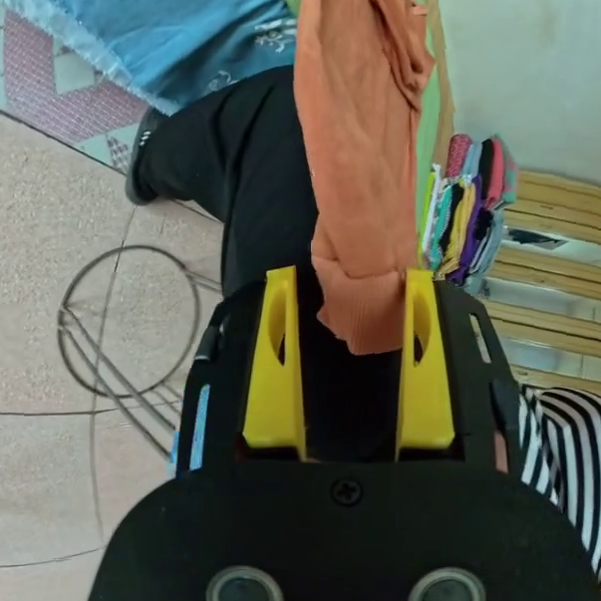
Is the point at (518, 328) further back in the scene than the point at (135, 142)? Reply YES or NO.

YES

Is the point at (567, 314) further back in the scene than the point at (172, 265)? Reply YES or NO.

YES

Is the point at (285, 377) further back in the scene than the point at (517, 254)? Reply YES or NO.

NO

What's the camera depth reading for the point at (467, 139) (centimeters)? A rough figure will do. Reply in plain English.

It's about 115 centimetres away.

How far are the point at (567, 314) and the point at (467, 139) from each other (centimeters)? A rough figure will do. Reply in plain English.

About 118 centimetres, straight-line.

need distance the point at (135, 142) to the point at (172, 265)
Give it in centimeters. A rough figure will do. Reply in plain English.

Best guess: 32 centimetres.

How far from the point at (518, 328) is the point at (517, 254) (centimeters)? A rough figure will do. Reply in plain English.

It's about 45 centimetres.

